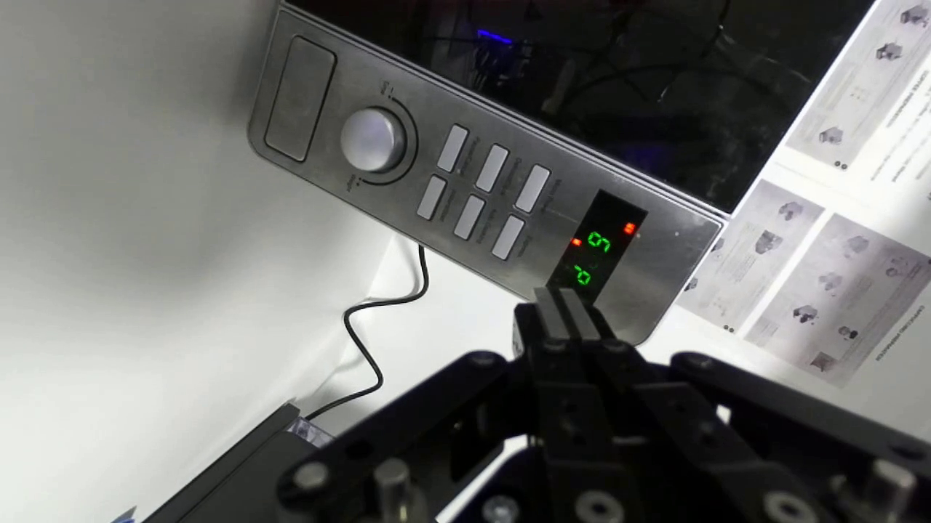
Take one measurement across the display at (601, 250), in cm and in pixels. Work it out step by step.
Real span ≈ 2.4 cm
Edges: (574, 235), (619, 260)
Apparent span = √((619 - 574)² + (260 - 235)²) = 51 px
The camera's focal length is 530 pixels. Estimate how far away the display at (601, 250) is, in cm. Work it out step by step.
Depth = focal length · real span / apparent span = 530 · 2.4 / 51 = 24.9 cm
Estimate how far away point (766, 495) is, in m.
0.078
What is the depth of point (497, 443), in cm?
12.4
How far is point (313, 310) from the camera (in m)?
0.583
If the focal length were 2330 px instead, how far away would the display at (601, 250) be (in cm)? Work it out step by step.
Depth = focal length · real span / apparent span = 2330 · 2.4 / 51 = 109.6 cm
